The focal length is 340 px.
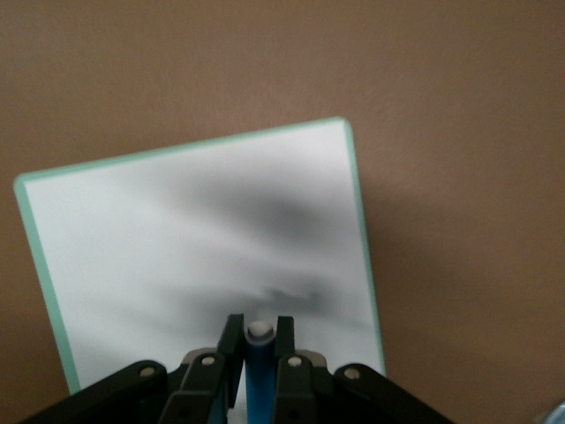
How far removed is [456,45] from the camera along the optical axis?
0.206 metres

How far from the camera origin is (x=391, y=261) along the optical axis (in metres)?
0.223

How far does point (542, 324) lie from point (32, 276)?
347mm

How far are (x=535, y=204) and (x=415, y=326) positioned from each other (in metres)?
0.110

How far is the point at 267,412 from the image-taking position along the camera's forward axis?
0.145 meters

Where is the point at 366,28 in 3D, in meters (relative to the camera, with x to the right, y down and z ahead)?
(0.050, -0.112, 0.206)

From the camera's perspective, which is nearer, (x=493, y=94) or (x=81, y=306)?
(x=493, y=94)

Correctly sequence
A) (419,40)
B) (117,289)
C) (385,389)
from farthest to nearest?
1. (117,289)
2. (419,40)
3. (385,389)

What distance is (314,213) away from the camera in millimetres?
219

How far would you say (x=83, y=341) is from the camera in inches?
9.30

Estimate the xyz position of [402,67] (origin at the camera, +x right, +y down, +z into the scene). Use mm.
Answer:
(72, -90, 208)

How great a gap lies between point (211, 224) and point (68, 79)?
0.425ft

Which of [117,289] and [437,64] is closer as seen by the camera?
[437,64]

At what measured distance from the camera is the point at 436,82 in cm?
20.9

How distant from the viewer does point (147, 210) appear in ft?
0.732

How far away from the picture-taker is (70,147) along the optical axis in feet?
0.726

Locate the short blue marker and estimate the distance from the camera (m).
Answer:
[258,371], 0.141 m

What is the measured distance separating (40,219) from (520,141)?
0.315 m
